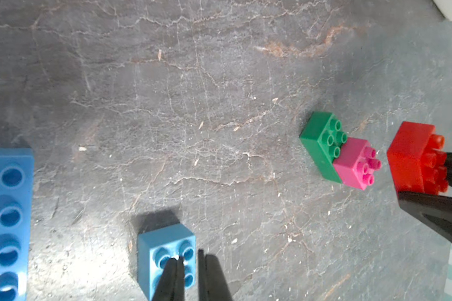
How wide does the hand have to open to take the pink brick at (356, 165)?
3.5 cm

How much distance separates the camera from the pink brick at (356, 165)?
23.3 cm

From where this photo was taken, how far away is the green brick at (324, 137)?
23.4 cm

